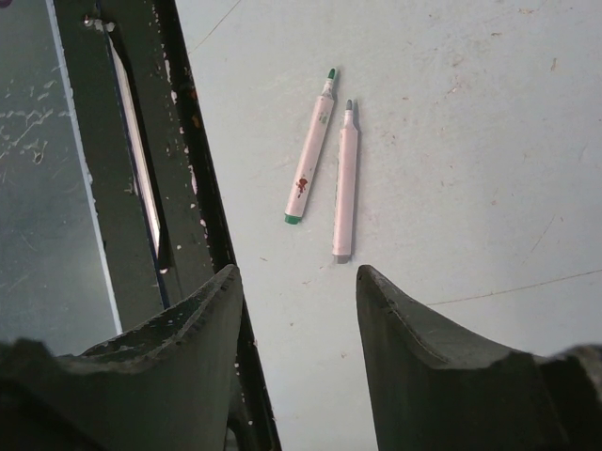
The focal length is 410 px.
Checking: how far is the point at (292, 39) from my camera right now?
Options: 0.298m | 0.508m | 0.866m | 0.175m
0.298m
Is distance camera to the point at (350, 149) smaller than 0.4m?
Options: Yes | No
Yes
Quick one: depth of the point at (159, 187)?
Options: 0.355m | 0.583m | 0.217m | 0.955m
0.355m
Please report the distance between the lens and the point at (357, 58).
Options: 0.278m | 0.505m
0.278m
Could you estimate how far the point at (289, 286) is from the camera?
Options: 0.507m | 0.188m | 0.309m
0.309m
